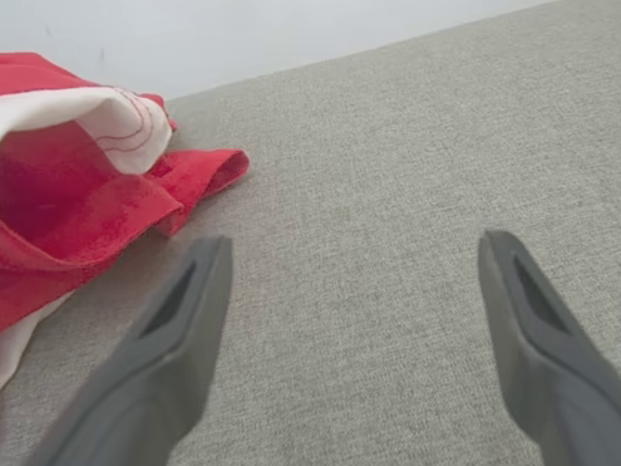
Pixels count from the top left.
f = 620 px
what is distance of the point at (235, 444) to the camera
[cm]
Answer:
Around 18.7 cm
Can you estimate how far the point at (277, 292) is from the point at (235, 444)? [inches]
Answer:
Around 2.4 in
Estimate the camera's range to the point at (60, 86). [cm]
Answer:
Around 20.8 cm
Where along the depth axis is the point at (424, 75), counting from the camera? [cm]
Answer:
Around 36.0 cm
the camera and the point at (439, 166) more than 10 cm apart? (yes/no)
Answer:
Yes
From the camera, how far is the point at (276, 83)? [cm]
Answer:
Around 41.6 cm
